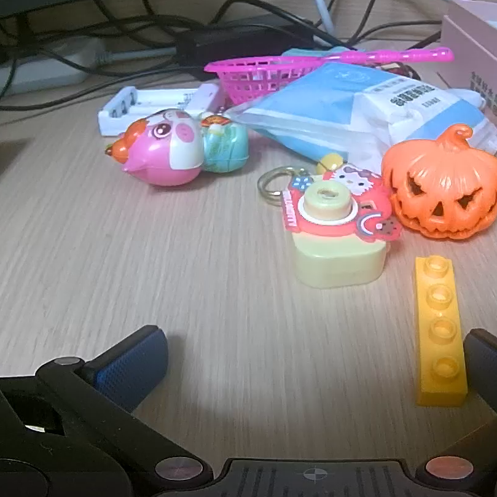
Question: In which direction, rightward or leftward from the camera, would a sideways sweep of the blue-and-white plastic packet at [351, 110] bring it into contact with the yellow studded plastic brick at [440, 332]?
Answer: Rightward.

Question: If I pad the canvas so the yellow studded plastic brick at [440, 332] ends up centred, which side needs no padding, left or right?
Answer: Left.

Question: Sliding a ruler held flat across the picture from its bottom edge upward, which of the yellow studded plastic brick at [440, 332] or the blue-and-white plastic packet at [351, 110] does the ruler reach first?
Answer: The yellow studded plastic brick.

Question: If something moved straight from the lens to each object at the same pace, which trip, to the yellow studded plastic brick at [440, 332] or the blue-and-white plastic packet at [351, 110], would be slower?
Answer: The blue-and-white plastic packet.

